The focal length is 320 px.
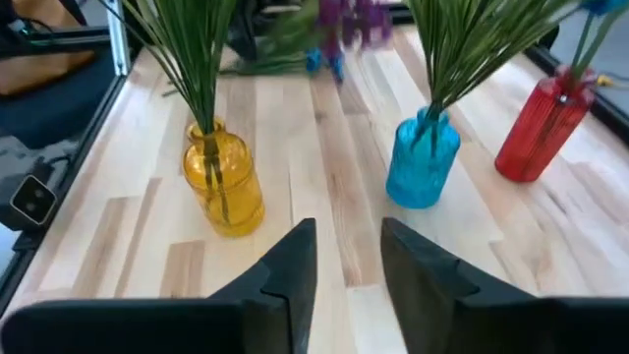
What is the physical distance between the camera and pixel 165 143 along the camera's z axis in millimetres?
446

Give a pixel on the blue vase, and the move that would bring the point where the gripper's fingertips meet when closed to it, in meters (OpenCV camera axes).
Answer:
(422, 161), offset (0.091, -0.036, 0.203)

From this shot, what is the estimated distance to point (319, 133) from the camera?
17.79 inches

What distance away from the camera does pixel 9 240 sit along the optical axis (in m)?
0.334

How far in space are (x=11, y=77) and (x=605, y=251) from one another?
147.6 centimetres

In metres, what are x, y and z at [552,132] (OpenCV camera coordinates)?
(0.242, -0.049, 0.325)

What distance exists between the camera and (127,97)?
526 mm

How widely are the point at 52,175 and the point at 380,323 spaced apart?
1.363ft

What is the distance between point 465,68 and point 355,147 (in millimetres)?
199

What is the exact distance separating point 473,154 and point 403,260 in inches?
15.06

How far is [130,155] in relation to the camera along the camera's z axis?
0.431m

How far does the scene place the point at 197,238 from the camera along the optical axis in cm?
34.2

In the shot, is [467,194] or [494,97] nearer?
[467,194]

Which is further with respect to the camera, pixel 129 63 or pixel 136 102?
pixel 129 63

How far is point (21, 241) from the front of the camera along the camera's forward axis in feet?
1.097

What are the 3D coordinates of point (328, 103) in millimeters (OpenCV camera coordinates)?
(15, -119, 497)

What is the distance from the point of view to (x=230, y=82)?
54.7cm

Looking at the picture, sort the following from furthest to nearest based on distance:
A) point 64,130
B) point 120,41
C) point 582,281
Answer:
point 64,130 → point 120,41 → point 582,281
